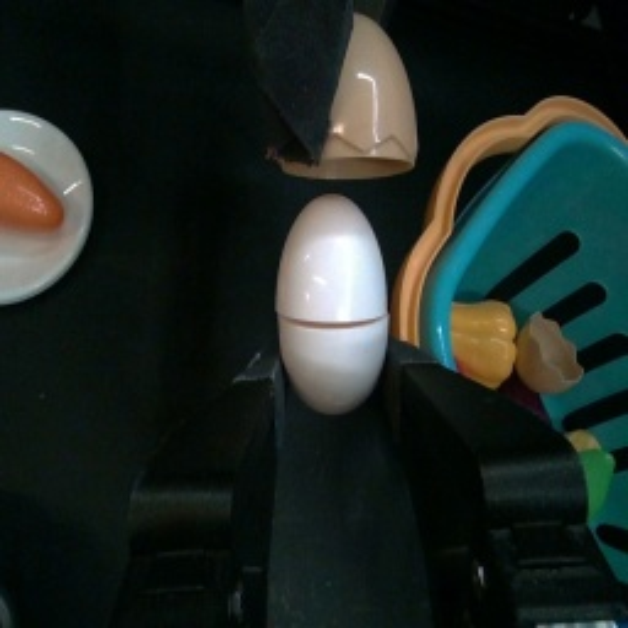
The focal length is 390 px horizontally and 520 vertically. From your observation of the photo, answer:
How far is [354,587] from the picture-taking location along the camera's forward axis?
24.4cm

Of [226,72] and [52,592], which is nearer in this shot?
[52,592]

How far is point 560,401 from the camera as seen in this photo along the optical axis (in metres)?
0.281

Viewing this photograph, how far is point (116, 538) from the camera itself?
8.74 inches

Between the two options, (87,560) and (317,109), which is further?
(87,560)

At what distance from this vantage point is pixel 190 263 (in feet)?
0.892

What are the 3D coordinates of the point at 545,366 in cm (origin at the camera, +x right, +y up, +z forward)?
(15.4, -2.7, 25.6)

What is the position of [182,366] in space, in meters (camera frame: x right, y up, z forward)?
(-0.088, -0.027, 0.254)

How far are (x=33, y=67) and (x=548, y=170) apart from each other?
1.158 feet

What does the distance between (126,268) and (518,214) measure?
0.261 m

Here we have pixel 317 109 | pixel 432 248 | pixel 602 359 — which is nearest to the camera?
pixel 317 109

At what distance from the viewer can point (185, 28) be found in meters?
0.319

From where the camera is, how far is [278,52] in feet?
0.283

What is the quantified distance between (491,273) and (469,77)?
0.184m

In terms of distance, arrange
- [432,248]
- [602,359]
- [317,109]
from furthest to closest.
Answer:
[602,359] → [432,248] → [317,109]

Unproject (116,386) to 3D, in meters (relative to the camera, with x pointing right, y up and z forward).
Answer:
(-0.126, -0.035, 0.241)

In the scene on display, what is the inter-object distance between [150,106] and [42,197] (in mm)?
95

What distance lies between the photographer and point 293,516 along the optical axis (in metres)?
0.246

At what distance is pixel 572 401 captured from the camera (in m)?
0.277

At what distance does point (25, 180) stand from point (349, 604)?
0.933 feet

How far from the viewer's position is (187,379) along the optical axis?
252 millimetres

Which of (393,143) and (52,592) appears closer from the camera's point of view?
(393,143)

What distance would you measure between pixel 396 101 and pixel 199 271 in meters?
0.202
